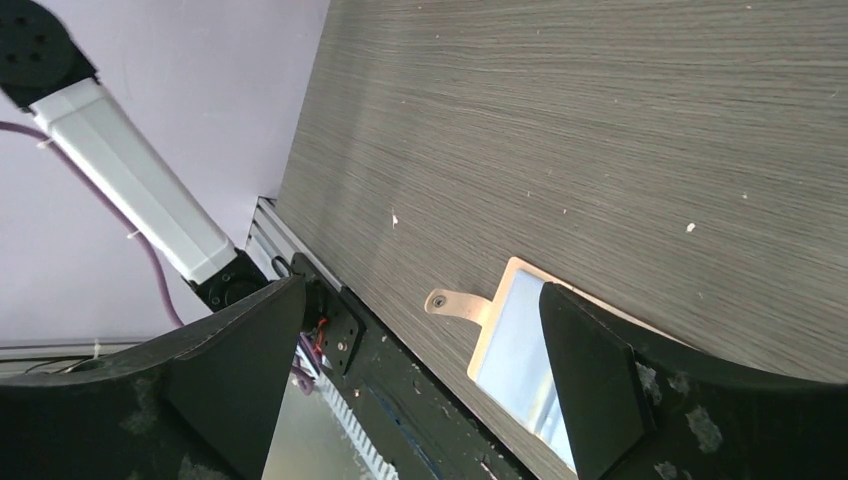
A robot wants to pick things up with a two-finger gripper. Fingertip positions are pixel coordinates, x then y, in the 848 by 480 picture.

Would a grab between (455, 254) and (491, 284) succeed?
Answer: No

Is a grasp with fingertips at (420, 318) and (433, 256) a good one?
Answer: No

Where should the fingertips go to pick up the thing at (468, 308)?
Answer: [[452, 337], [463, 268]]

